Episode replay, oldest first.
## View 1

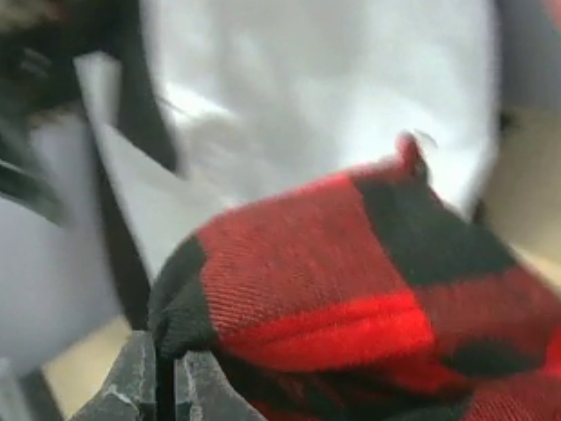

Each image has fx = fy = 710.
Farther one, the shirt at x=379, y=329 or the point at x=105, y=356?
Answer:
Comparing how far the shirt at x=379, y=329 and the point at x=105, y=356 are from the camera, the farther is the point at x=105, y=356.
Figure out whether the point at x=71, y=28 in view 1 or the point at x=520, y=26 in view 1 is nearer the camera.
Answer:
Of the two, the point at x=520, y=26 in view 1 and the point at x=71, y=28 in view 1, the one nearest the camera is the point at x=71, y=28 in view 1.
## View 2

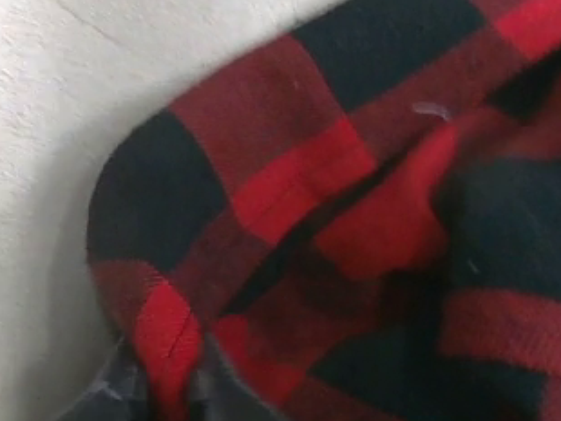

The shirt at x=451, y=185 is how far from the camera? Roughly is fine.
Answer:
The photo places the shirt at x=451, y=185 at a depth of 15 centimeters.
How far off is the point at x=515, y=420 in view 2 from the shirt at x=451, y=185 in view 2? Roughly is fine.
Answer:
A straight line from the shirt at x=451, y=185 in view 2 to the point at x=515, y=420 in view 2 would be 5 centimeters long.
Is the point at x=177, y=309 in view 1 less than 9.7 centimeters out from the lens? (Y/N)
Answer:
N.
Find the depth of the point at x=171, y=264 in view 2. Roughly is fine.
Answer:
The estimated depth of the point at x=171, y=264 in view 2 from the camera is 14 centimeters.
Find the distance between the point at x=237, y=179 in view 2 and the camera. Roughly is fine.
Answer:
The point at x=237, y=179 in view 2 lies at roughly 15 centimeters from the camera.
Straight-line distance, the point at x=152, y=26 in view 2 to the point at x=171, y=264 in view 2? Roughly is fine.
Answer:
The estimated distance from the point at x=171, y=264 in view 2 to the point at x=152, y=26 in view 2 is 6 centimeters.
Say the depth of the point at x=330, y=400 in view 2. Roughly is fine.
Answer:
From the lens, the point at x=330, y=400 in view 2 is about 14 centimeters away.
